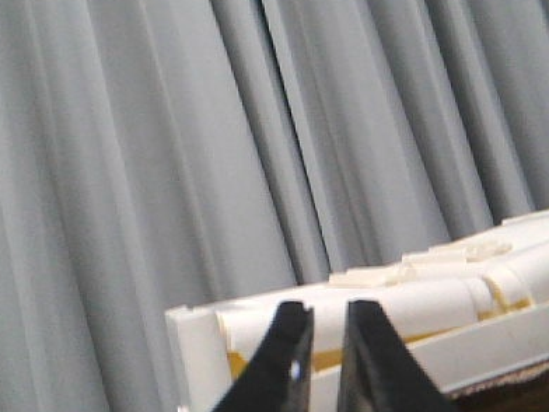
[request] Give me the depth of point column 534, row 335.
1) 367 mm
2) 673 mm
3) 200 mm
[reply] 1
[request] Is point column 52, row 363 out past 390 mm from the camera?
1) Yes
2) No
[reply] 1
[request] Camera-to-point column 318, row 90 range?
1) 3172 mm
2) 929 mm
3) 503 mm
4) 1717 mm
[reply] 2
